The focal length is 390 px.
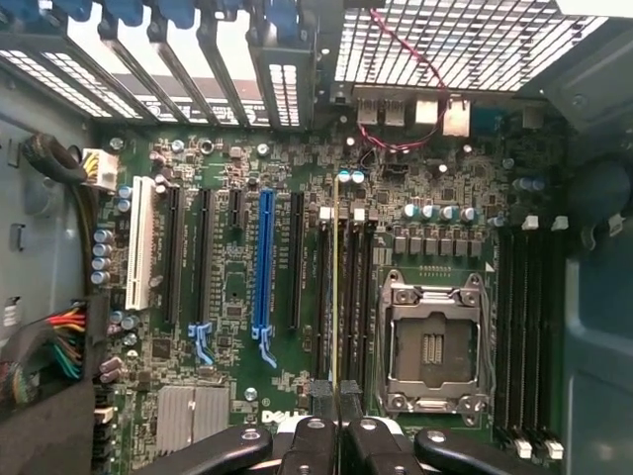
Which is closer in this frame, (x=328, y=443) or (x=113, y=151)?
(x=328, y=443)

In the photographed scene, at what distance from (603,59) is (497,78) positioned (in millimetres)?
52

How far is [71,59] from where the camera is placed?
0.18m

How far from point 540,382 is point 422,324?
0.297 ft

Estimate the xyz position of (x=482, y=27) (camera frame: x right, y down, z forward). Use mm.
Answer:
(73, -95, 170)

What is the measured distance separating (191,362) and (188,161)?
136 millimetres

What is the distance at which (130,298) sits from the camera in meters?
0.25

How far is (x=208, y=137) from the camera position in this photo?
268 mm

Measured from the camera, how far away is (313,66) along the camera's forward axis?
177 millimetres

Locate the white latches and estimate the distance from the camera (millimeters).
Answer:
(324, 211), 249 millimeters

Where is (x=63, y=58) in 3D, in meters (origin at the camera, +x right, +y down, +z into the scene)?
(-0.116, -0.084, 0.177)

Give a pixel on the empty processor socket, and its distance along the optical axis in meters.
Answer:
(429,347), 0.263 meters

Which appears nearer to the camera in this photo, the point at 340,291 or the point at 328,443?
the point at 328,443

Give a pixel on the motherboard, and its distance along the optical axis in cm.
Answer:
(446, 188), 26.9 cm

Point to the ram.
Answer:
(335,286)

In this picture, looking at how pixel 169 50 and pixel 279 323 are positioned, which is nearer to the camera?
pixel 169 50

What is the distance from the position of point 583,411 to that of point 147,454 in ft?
0.94

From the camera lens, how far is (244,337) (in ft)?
0.86

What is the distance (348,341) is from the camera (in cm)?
26.2

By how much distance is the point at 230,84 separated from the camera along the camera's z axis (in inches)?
7.86

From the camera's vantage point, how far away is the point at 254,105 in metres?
0.23
